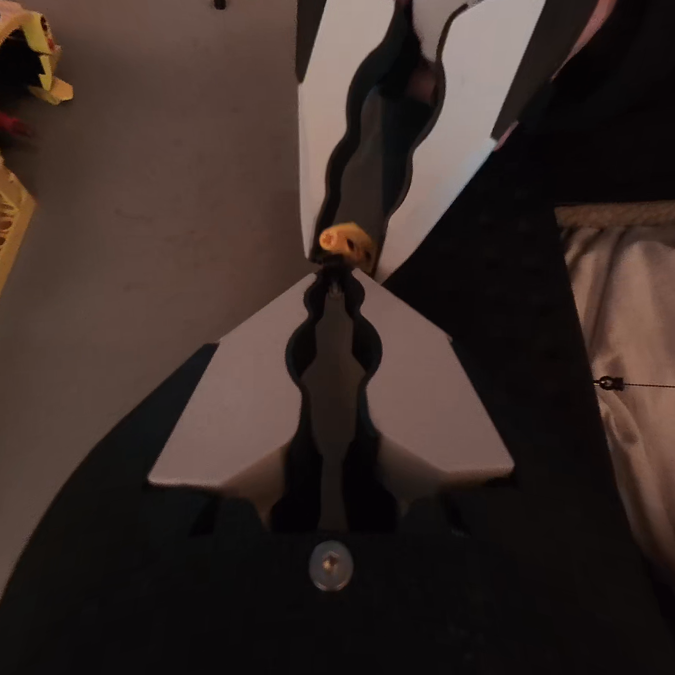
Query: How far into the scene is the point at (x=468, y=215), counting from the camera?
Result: 18.7 centimetres
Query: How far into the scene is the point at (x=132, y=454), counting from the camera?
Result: 7.0 centimetres
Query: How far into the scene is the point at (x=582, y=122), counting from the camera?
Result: 23.7 centimetres
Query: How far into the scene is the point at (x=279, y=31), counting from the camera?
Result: 23.2 centimetres
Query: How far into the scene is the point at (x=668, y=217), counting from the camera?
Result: 23.3 centimetres
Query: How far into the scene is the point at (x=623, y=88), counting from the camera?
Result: 21.3 centimetres
